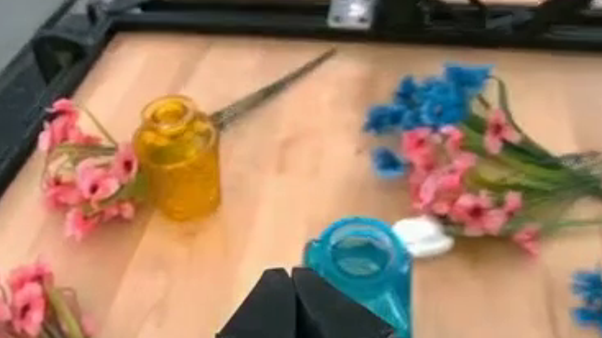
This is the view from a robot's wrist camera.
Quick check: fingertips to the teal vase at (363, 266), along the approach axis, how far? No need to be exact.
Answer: 17 centimetres
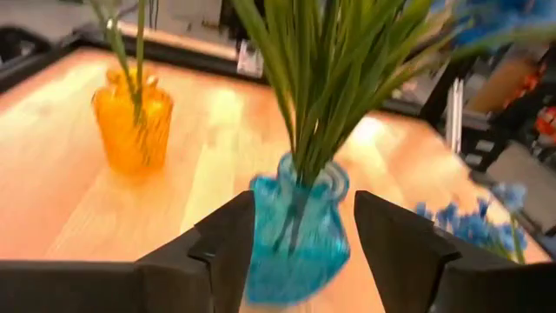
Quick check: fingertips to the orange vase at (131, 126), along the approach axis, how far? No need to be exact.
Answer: 17 centimetres
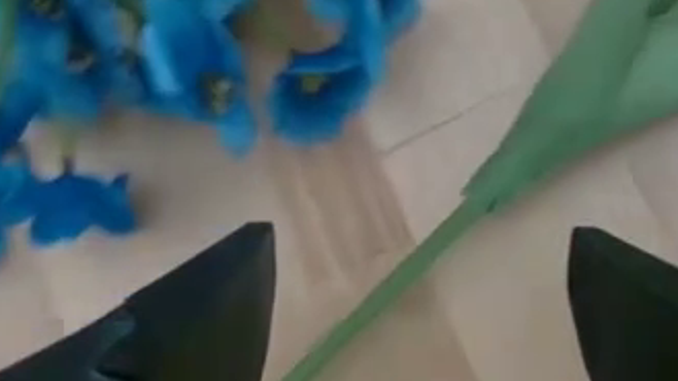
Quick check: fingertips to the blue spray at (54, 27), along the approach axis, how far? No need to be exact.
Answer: 4 centimetres
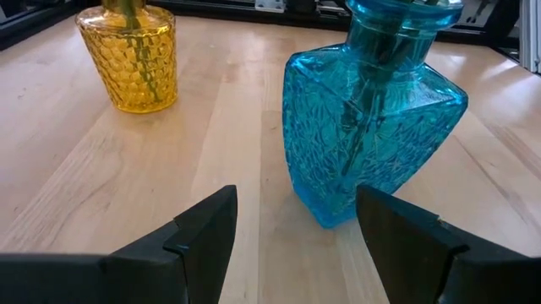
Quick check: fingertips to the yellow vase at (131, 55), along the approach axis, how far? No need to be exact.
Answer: 13 centimetres
